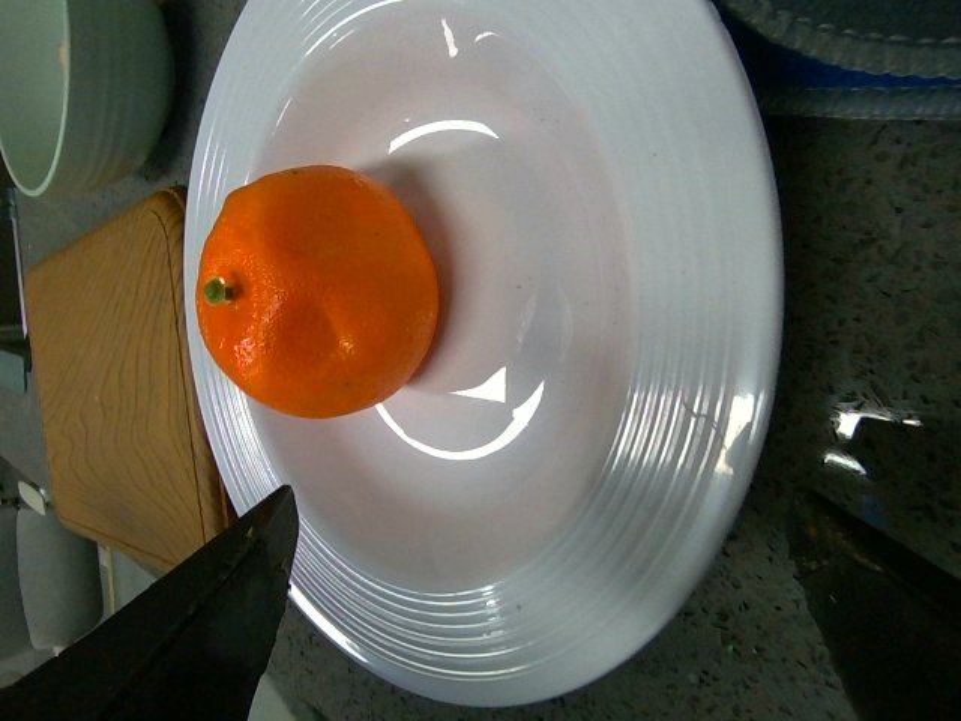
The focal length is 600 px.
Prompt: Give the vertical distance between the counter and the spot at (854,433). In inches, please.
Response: 0.0

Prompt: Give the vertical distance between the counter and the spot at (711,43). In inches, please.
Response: 1.5

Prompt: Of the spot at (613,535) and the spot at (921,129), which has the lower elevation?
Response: spot at (921,129)

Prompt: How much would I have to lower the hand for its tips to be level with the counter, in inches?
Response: 2.6

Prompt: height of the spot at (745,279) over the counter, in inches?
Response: 1.4

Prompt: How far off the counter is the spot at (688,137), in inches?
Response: 1.4

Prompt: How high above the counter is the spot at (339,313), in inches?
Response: 1.9

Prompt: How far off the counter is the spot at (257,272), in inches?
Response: 2.5

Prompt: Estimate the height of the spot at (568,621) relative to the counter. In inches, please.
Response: 1.4

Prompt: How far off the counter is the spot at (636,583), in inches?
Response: 1.4

